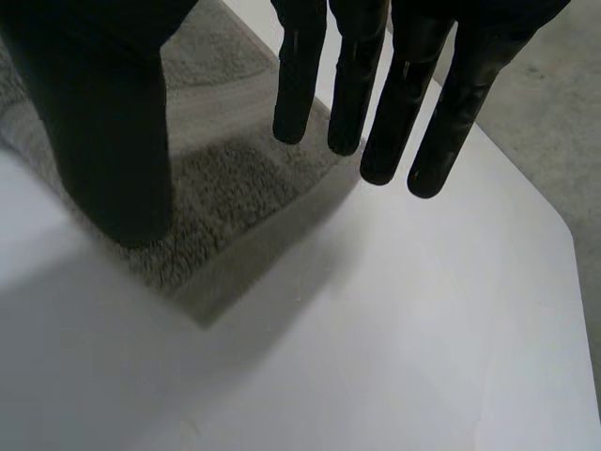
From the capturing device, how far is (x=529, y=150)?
1.984ft

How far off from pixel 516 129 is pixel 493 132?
34 millimetres

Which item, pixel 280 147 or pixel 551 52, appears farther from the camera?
pixel 551 52

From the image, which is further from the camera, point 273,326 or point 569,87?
point 569,87

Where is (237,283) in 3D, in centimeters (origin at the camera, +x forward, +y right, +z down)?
(18.7, -3.0, 3.1)

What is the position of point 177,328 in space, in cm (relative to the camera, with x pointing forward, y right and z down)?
(15.9, -5.2, 4.6)

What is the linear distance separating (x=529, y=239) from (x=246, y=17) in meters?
0.404

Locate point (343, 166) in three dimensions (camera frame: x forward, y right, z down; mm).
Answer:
(291, 36, -44)

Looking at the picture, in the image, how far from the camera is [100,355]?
139 millimetres

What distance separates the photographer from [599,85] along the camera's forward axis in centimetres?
52.9

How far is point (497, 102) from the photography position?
0.601 meters

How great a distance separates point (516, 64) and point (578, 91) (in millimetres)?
97

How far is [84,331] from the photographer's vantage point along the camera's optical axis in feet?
0.459

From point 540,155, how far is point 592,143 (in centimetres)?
6.7

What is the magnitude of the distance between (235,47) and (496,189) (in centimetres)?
37.4

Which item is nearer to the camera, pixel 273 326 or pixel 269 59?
pixel 273 326

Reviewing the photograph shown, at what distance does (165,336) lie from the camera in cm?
15.5

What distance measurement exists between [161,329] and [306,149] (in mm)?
168

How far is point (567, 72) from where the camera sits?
54.1 cm

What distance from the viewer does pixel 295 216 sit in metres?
0.234

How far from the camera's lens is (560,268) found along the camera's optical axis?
0.457 metres

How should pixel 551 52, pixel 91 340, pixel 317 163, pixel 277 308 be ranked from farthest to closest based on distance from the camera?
pixel 551 52 > pixel 317 163 > pixel 277 308 > pixel 91 340

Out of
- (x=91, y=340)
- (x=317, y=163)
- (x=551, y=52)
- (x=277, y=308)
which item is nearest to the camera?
(x=91, y=340)
